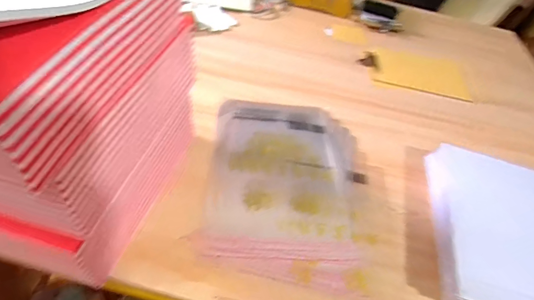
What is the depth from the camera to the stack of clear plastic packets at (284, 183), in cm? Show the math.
Edges: (282, 104), (282, 259)
Physical size across the view ≈ 28.0 cm
Apparent size = 259 - 104 = 155 px
Focal length ≈ 330 px
Depth = focal length × physical size / apparent size = 330 × 28.0 / 155 = 59.6 cm
